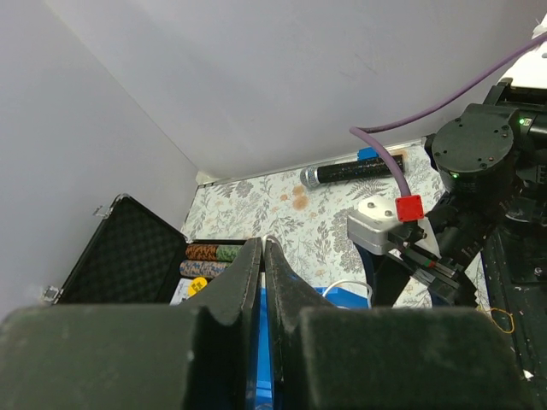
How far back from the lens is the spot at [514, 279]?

around 497 millimeters

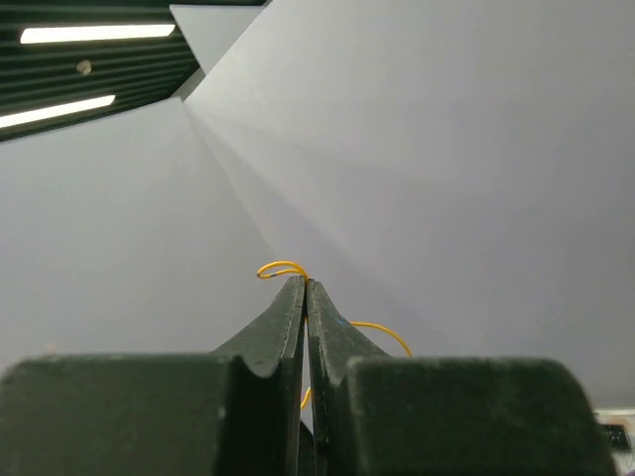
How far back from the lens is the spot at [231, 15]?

around 1300 millimeters

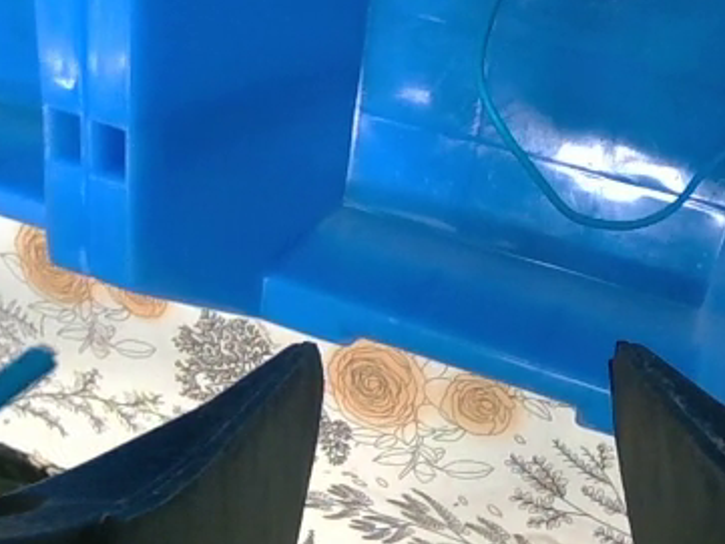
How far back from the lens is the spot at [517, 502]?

around 303 millimeters

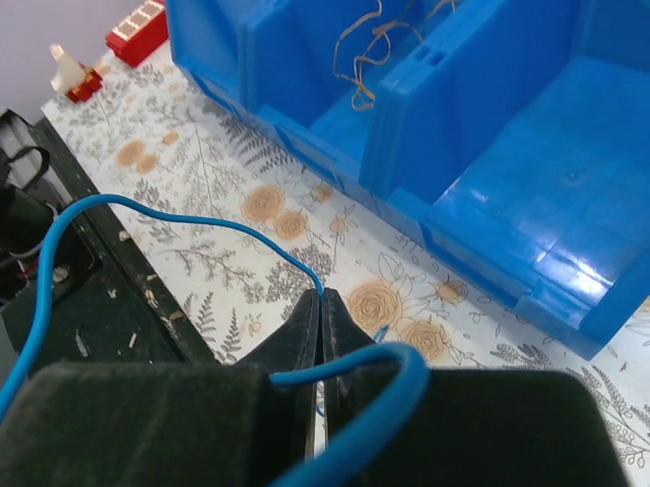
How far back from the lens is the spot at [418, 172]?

around 263 millimeters

